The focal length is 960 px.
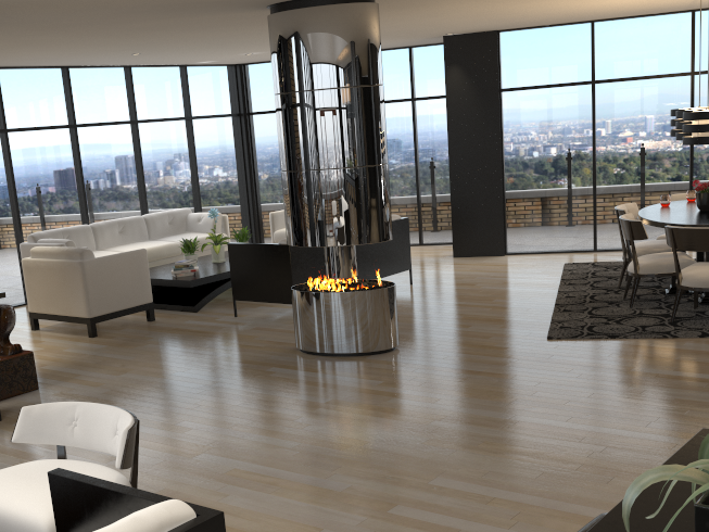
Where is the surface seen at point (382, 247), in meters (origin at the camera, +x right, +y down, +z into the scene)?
(0.29, -0.19, 10.24)

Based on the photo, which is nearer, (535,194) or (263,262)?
(263,262)

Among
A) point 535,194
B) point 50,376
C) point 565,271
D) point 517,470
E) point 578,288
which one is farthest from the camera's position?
point 535,194

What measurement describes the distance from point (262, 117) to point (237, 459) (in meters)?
9.39

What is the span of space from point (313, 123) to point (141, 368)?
2.41m

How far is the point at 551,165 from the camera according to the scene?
39.7 ft

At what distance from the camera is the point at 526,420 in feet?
18.9

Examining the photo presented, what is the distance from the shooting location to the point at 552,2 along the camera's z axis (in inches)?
362

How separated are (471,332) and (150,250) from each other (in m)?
4.94

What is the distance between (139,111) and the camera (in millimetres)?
12689

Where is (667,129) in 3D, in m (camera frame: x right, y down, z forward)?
(3.68, -1.59, 11.68)

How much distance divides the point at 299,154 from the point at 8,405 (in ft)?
9.50

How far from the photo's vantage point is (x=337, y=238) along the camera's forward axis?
7484 mm

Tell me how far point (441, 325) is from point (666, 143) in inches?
186

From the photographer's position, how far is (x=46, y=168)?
454 inches

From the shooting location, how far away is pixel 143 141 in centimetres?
1275

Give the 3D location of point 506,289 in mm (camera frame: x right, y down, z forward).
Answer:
(1572, 249, 10039)

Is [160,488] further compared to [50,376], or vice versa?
[50,376]

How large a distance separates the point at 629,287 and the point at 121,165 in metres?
6.72

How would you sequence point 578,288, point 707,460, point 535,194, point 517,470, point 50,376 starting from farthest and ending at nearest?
point 535,194 > point 578,288 > point 50,376 > point 517,470 > point 707,460

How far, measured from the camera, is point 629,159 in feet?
38.9

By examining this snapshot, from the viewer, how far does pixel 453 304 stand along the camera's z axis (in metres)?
9.44

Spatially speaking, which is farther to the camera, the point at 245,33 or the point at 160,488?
the point at 245,33
